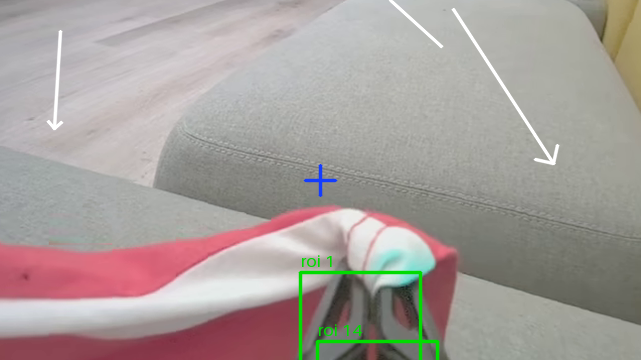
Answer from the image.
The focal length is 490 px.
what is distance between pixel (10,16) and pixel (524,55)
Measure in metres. 1.953 metres
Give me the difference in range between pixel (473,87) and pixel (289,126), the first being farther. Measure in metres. 0.082 metres
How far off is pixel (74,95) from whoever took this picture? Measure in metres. 1.405 metres
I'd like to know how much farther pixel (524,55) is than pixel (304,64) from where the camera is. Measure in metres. 0.103 metres
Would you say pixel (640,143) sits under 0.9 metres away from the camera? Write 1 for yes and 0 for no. 1
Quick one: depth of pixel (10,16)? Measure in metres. 1.973 metres
